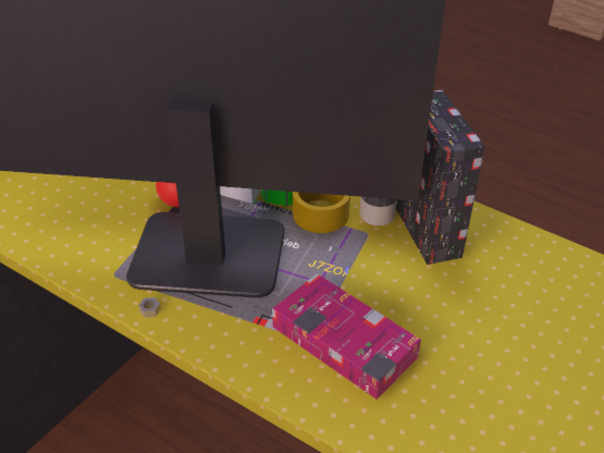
Query: how far is the nut seen at (149,310) from the spot at (318,186) in real life
Tell me briefly.
Result: That's roughly 29.4 cm.
Query: How far is the box seen at (444,184) from me, looking through this camera? Tell me briefly.
Result: 107.4 cm or so.
Query: Would you say the monitor seen at (198,93) lies more than 40 cm from where the camera is? (yes/no)
Result: yes
Query: What's the depth to the nut seen at (149,310)? Tell me briefly.
Result: About 108.7 cm from the camera.
Query: hey which is further back, the spot at (318,186) or the spot at (225,188)
Tell me briefly.
Result: The spot at (225,188) is further.
Query: Compute the depth of the spot at (155,413) in camera coordinates. Tell me briefly.
Result: 208.5 cm or so.
Query: depth of the spot at (8,72)
Tell me briefly.
Result: 100.7 cm.
